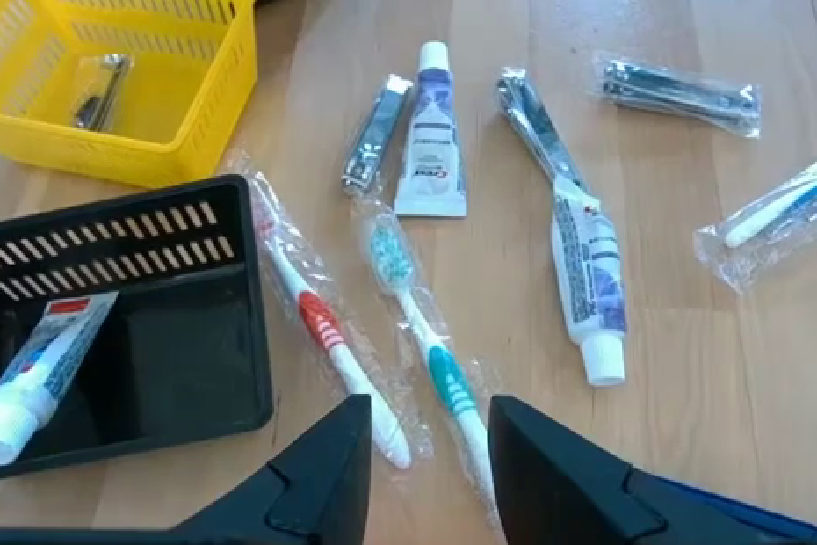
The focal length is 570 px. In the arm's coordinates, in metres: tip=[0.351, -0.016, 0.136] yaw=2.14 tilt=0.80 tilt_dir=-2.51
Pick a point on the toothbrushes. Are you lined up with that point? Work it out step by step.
Toothbrushes: at (448, 378)
Spot straight below the gripper: (422, 513)
Offset right in the image: about 0.013 m
Offset up in the image: about 0.054 m
Image right, in the arm's axes = (cos(yaw), sin(yaw)) = (cos(2.14), sin(2.14)) = (-0.539, 0.842)
Image up, in the arm's axes = (-sin(yaw), cos(yaw)) = (-0.842, -0.539)
Move = offset right * image right + offset up * image up = 0.013 * (-0.539, 0.842) + 0.054 * (-0.842, -0.539) = (-0.052, -0.018) m
Target = tip + move = (0.351, -0.016) + (-0.052, -0.018) = (0.299, -0.034) m
Distance to move = sqrt((-0.052)^2 + (-0.018)^2) = 0.055 m
Lined up (within 0.02 m)? 0.055 >= 0.02, so no
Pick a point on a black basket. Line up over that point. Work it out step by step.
Black basket: at (71, 359)
Spot straight below the gripper: (422, 513)
Offset right in the image: about -0.148 m
Offset up in the image: about 0.059 m
Image right, in the arm's axes = (cos(yaw), sin(yaw)) = (cos(2.14), sin(2.14)) = (-0.539, 0.842)
Image up, in the arm's axes = (-sin(yaw), cos(yaw)) = (-0.842, -0.539)
Move = offset right * image right + offset up * image up = -0.148 * (-0.539, 0.842) + 0.059 * (-0.842, -0.539) = (0.030, -0.156) m
Target = tip + move = (0.351, -0.016) + (0.030, -0.156) = (0.381, -0.172) m
Distance to move = sqrt(0.030^2 + (-0.156)^2) = 0.159 m
Lined up already (within 0.02 m)? 0.159 >= 0.02, so no
